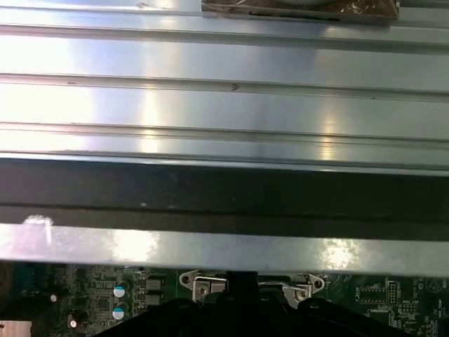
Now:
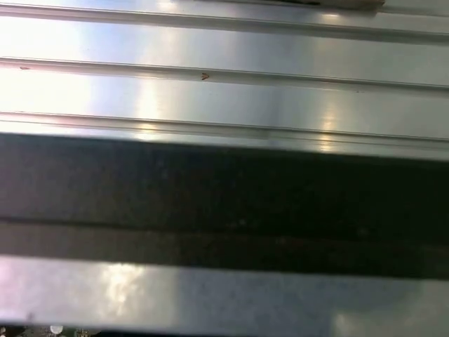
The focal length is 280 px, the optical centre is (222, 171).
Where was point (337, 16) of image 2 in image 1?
[353, 30]
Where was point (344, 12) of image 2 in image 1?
[360, 27]
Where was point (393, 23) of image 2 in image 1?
[405, 36]
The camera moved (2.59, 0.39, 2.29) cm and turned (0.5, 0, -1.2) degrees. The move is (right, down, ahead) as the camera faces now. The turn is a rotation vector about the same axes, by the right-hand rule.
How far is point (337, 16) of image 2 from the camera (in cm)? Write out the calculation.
Same point in image 1: (353, 30)
Lens distortion: small
With the camera's turn undone = (353, 30) rotated by (-0.5, 0, 1.2) degrees = (355, 36)
Disparity in y = 36 - 16 = 20 px
Pixels from centre = 36 - 171 = -135 px
Depth = (focal length * move down - pixels from centre * move ahead) / disparity = (280 * 0.39 - (-135) * 2.29) / 20 = (109.2 - (-309.15)) / 20 = 418.35 / 20 = 20.9 cm
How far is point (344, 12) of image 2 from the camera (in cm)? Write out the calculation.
Same point in image 1: (360, 27)
Lens distortion: small
With the camera's turn undone = (360, 27) rotated by (-0.5, 0, 1.2) degrees = (362, 33)
Disparity in y = 33 - 12 = 21 px
Pixels from centre = 33 - 171 = -138 px
Depth = (focal length * move down - pixels from centre * move ahead) / disparity = (280 * 0.39 - (-138) * 2.29) / 21 = (109.2 - (-316.02)) / 21 = 425.22 / 21 = 20.2 cm
